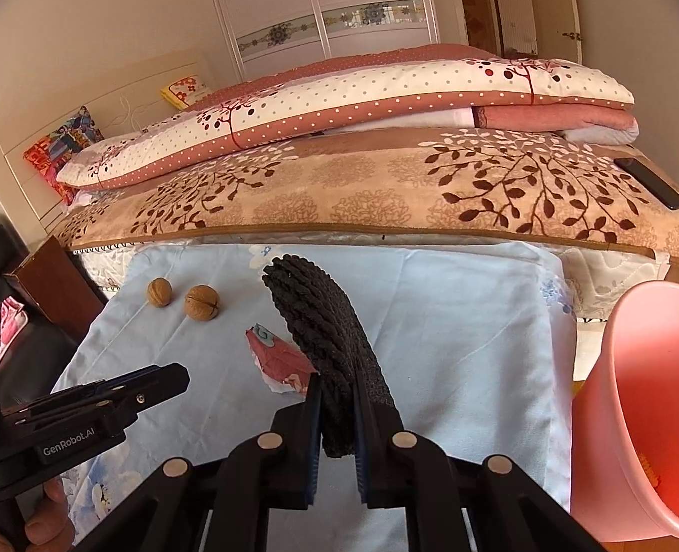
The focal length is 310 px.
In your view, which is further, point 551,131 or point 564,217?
point 551,131

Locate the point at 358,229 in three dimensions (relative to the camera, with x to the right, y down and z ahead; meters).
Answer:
(0.025, -0.061, 0.396)

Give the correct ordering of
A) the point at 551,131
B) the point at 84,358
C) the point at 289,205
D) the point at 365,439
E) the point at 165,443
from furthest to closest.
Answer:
the point at 551,131
the point at 289,205
the point at 84,358
the point at 165,443
the point at 365,439

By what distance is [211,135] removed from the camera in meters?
0.623

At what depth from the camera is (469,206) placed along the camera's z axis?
0.346 metres

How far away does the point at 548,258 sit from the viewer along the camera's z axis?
0.814ft

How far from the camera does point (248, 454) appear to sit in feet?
0.222

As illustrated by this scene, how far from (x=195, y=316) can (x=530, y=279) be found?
30.3cm

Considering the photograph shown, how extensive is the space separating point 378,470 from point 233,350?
0.683ft

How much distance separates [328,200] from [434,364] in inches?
10.86

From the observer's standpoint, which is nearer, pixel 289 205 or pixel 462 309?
pixel 462 309

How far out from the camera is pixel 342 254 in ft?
0.969

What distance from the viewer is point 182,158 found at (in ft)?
2.225

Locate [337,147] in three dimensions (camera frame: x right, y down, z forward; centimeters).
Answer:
(-0.3, -23.0, 51.9)

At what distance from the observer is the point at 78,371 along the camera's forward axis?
259mm

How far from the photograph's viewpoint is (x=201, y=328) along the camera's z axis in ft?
0.897

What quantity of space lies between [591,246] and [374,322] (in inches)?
12.24

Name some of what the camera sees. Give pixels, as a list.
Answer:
- pink bin [641, 416]
